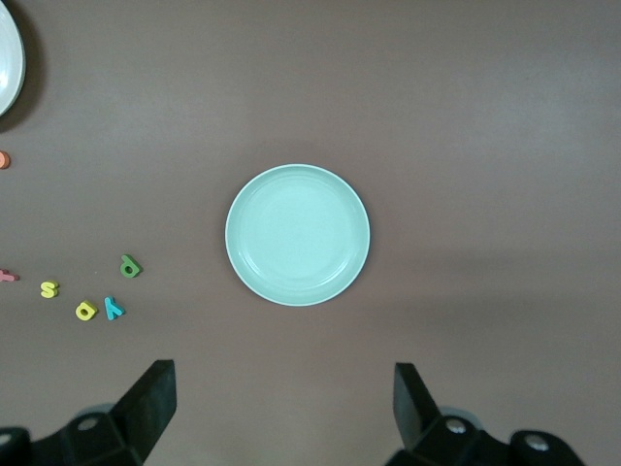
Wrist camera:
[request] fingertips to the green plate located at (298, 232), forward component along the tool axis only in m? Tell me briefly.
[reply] The green plate: 0.373 metres.
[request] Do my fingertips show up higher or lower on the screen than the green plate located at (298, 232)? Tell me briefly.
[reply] In the image, the fingertips appear lower than the green plate located at (298, 232).
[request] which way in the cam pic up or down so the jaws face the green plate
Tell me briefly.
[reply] The gripper should go up.
